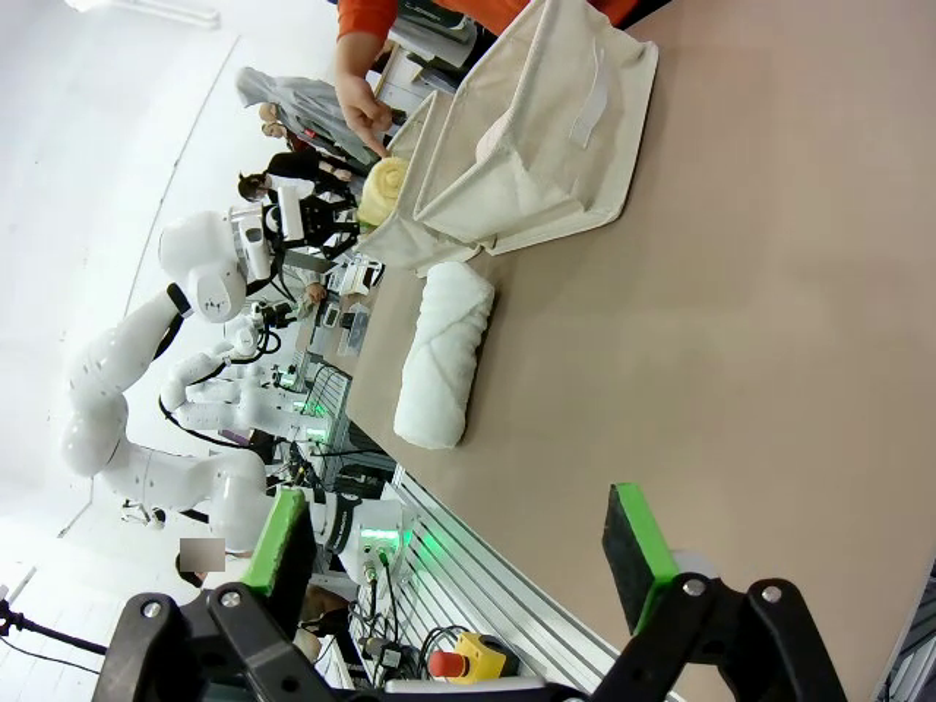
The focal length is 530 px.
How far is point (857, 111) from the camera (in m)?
0.24
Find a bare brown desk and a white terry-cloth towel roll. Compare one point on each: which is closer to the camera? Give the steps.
Bare brown desk: at (759, 335), depth ≈ 29.0 cm
White terry-cloth towel roll: at (445, 360), depth ≈ 59.1 cm
Depths: 29.0 < 59.1
Closer: bare brown desk
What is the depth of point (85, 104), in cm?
386.7
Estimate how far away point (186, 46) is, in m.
4.38
